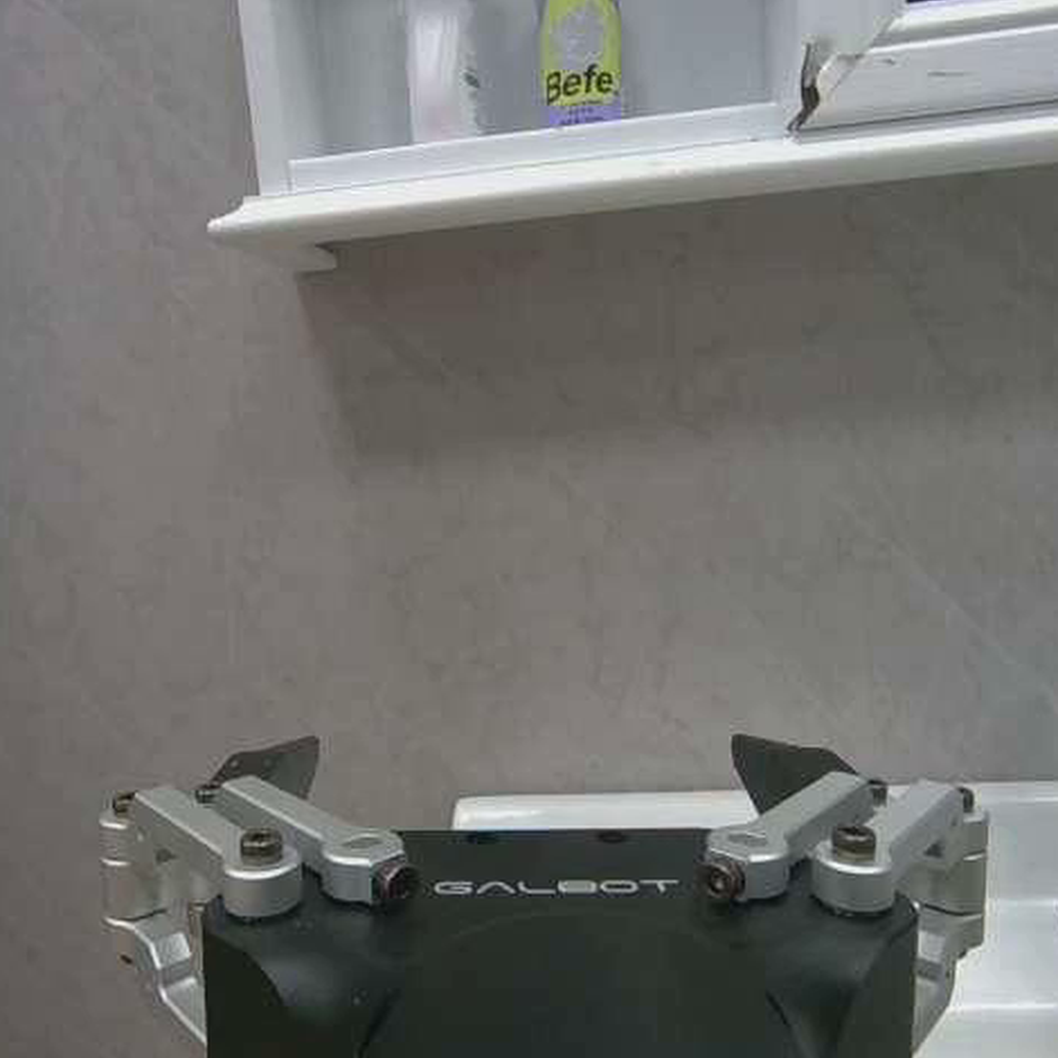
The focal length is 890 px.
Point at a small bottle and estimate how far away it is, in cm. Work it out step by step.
Location: (579, 97)
Edges: (543, 63), (619, 61)
Apparent size = √((619 - 543)² + (63 - 61)²) = 76 px
Real size ≈ 4.1 cm
Depth = focal length · real size / apparent size = 890 · 4.1 / 76 = 48.0 cm
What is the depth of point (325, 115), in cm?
52.9
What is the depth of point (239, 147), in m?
0.567
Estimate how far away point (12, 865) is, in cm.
68.3
